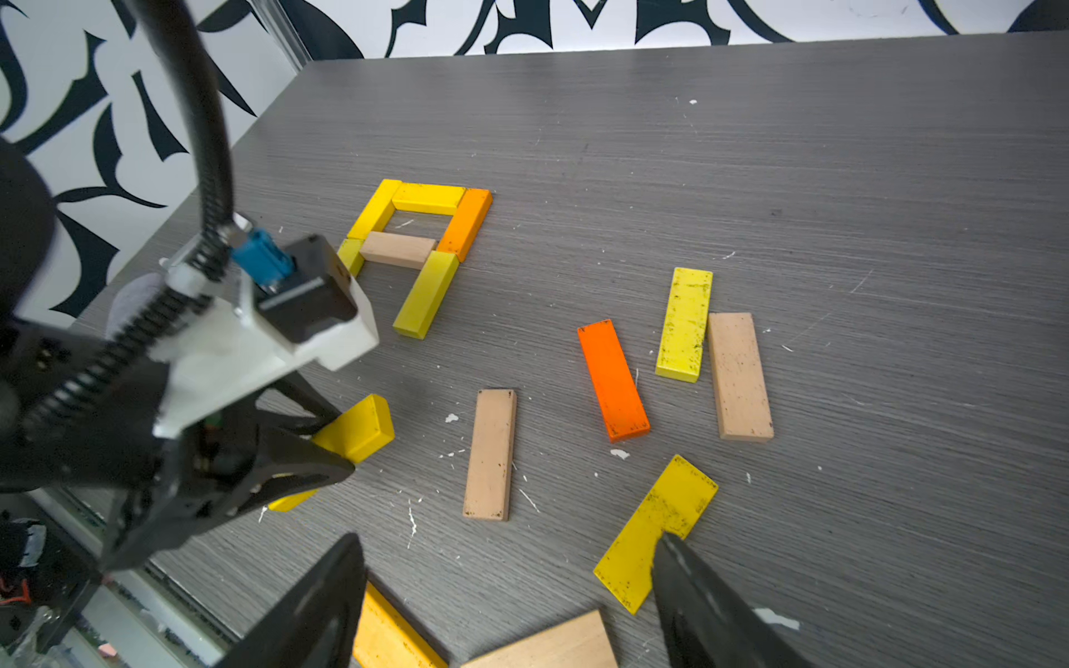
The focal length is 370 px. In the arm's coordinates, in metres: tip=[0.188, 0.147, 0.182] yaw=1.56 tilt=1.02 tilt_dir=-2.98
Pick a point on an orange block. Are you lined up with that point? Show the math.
Orange block: pixel (607, 363)
Where the gripper would land if lowered vertically: (587, 565)
Gap right in the image ~ 0.027 m
Gap up in the image ~ 0.123 m
Image right, in the arm's axes = (cos(yaw), sin(yaw)) = (cos(1.56), sin(1.56)) = (0.011, 1.000)
Image up, in the arm's axes = (-sin(yaw), cos(yaw)) = (-1.000, 0.011)
Move = gap right * image right + gap up * image up = 0.027 * (0.011, 1.000) + 0.123 * (-1.000, 0.011) = (-0.123, 0.028) m
Goal = tip + move = (0.188, 0.147) + (-0.123, 0.028) = (0.065, 0.175) m
Distance to move = sqrt((-0.123)**2 + 0.028**2) = 0.126 m
Lined up (within 0.02 m)? 0.126 >= 0.02, so no
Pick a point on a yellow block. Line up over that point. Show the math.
Yellow block: pixel (681, 495)
Where the gripper would land if lowered vertically: (587, 565)
Gap right in the image ~ 0.063 m
Gap up in the image ~ 0.036 m
Image right, in the arm's axes = (cos(yaw), sin(yaw)) = (cos(1.56), sin(1.56)) = (0.011, 1.000)
Image up, in the arm's axes = (-sin(yaw), cos(yaw)) = (-1.000, 0.011)
Move = gap right * image right + gap up * image up = 0.063 * (0.011, 1.000) + 0.036 * (-1.000, 0.011) = (-0.035, 0.063) m
Goal = tip + move = (0.188, 0.147) + (-0.035, 0.063) = (0.153, 0.210) m
Distance to move = sqrt((-0.035)**2 + 0.063**2) = 0.072 m
Lined up to begin with (within 0.02 m)? 0.072 >= 0.02, so no
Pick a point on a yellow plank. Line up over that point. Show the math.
Yellow plank: pixel (413, 321)
Where the gripper would land if lowered vertically: (587, 565)
Gap right in the image ~ -0.143 m
Gap up in the image ~ 0.182 m
Image right, in the arm's axes = (cos(yaw), sin(yaw)) = (cos(1.56), sin(1.56)) = (0.011, 1.000)
Image up, in the arm's axes = (-sin(yaw), cos(yaw)) = (-1.000, 0.011)
Move = gap right * image right + gap up * image up = -0.143 * (0.011, 1.000) + 0.182 * (-1.000, 0.011) = (-0.184, -0.141) m
Goal = tip + move = (0.188, 0.147) + (-0.184, -0.141) = (0.004, 0.006) m
Distance to move = sqrt((-0.184)**2 + (-0.141)**2) = 0.232 m
Lined up to begin with (within 0.02 m)? 0.232 >= 0.02, so no
